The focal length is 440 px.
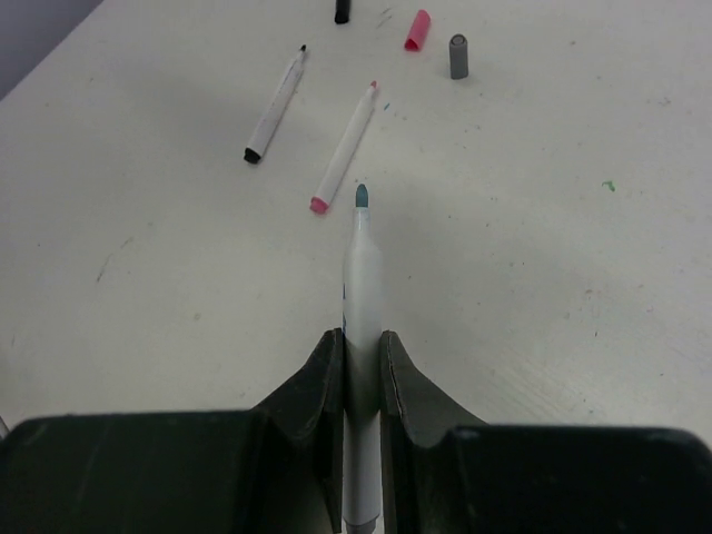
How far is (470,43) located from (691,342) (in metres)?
0.25

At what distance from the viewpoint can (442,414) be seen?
0.08 meters

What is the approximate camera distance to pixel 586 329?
23.8cm

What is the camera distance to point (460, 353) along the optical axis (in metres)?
0.25

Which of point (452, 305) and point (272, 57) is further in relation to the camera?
point (272, 57)

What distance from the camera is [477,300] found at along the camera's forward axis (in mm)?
257

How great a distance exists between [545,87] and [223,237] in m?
0.25

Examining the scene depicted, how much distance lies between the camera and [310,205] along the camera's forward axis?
297mm

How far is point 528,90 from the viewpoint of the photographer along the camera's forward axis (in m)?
0.30

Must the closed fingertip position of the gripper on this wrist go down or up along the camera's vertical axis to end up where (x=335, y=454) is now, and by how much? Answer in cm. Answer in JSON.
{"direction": "down", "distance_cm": 2.0}

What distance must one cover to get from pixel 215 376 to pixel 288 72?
0.24m

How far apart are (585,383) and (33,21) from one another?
608mm

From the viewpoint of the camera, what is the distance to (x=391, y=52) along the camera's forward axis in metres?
0.34

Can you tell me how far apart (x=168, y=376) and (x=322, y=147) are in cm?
19.2

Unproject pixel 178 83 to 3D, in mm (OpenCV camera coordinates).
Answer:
(-164, -168, 382)

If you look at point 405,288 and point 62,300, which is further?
point 62,300

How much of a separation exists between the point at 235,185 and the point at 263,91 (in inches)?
3.41

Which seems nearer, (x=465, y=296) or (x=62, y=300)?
(x=465, y=296)

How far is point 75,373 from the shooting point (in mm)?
306

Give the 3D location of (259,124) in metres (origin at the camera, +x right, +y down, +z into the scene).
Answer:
(-0.080, -0.114, 0.331)

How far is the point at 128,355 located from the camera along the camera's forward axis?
301 millimetres

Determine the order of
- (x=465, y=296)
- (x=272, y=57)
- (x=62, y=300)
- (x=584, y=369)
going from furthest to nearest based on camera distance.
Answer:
1. (x=272, y=57)
2. (x=62, y=300)
3. (x=465, y=296)
4. (x=584, y=369)

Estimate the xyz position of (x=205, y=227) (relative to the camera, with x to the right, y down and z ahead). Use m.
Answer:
(-0.118, -0.034, 0.322)

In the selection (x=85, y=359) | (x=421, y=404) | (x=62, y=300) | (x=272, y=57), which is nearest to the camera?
(x=421, y=404)

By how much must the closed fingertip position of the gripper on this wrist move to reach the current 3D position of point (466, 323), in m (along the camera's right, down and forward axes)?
(0.060, 0.011, 0.105)

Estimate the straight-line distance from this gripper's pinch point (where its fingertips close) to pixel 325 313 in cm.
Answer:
13.0

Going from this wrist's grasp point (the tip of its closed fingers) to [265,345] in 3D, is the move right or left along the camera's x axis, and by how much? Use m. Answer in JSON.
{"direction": "left", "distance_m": 0.062}
